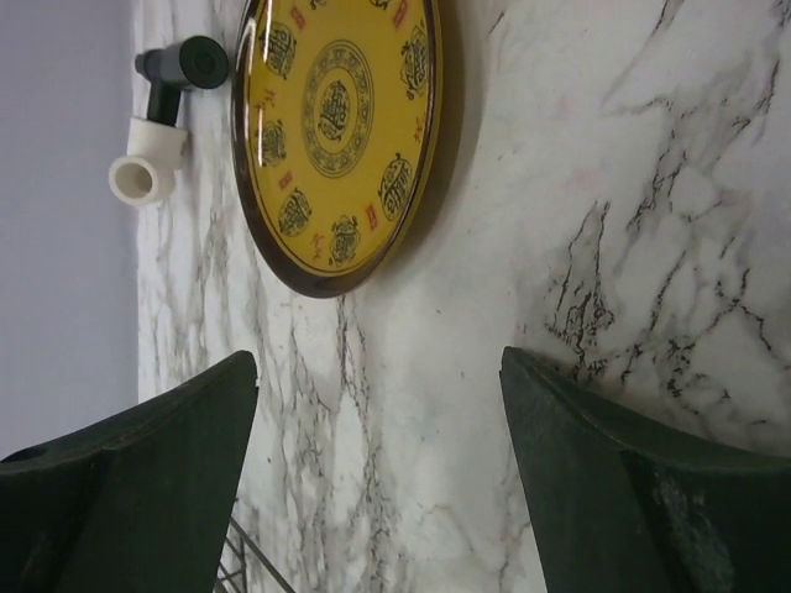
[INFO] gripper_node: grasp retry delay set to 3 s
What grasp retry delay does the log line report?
3 s
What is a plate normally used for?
It is normally used for holding or serving food.
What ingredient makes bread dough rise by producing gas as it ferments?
Yeast
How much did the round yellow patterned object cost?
I can't tell its price from the photo.
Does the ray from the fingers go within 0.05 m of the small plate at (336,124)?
Yes
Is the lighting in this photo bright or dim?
The lighting is fairly dim, with darker shadows toward the lower right.
